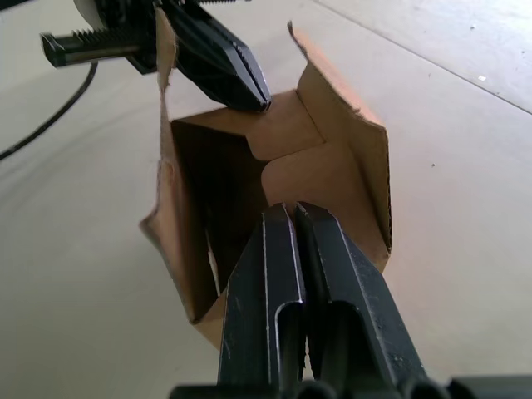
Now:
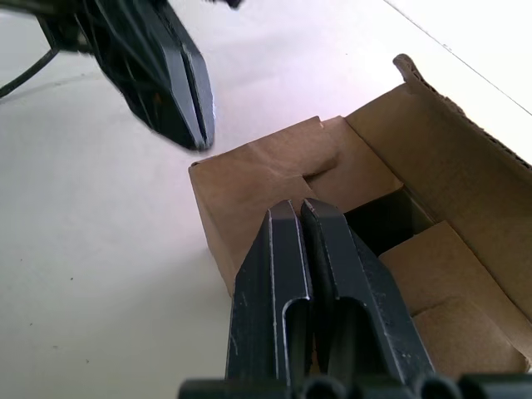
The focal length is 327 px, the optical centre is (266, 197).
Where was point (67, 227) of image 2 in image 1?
[64, 244]
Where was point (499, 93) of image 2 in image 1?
[433, 61]
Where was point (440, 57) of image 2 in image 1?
[377, 41]
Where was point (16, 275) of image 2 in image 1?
[27, 287]
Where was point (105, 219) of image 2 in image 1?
[94, 232]
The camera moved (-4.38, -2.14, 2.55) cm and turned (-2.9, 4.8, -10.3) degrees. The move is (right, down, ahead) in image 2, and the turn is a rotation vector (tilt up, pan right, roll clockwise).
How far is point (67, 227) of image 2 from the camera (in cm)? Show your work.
Same point in image 1: (64, 244)
Lens distortion: small
With the camera's turn undone = (64, 244) rotated by (2.9, -4.8, 10.3) degrees = (21, 188)
Disparity in x = 21 − 67 = -46 px
Pixels from centre = 21 − 266 = -245 px
Depth = (focal length × move right − pixels from centre × move ahead) ÷ disparity = (327 × (-4.38) − (-245) × 2.55) ÷ (-46) = (-1432.26 − (-624.75)) ÷ (-46) = -807.51 ÷ (-46) = 17.6 cm
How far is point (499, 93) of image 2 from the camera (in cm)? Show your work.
Same point in image 1: (433, 61)
Lens distortion: small
With the camera's turn undone = (433, 61) rotated by (2.9, -4.8, 10.3) degrees = (425, 77)
Disparity in x = 425 − 499 = -74 px
Pixels from centre = 425 − 266 = 159 px
Depth = (focal length × move right − pixels from centre × move ahead) ÷ disparity = (327 × (-4.38) − 159 × 2.55) ÷ (-74) = (-1432.26 − 405.45) ÷ (-74) = -1837.71 ÷ (-74) = 24.8 cm
